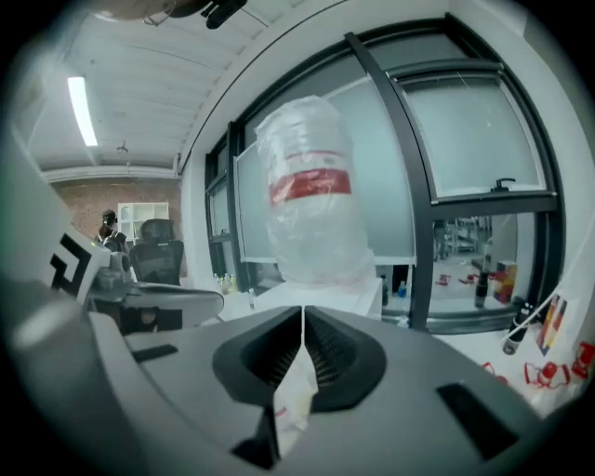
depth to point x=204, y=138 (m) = 1.56
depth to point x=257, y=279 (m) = 1.58
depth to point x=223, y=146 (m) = 1.79
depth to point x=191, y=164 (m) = 1.76
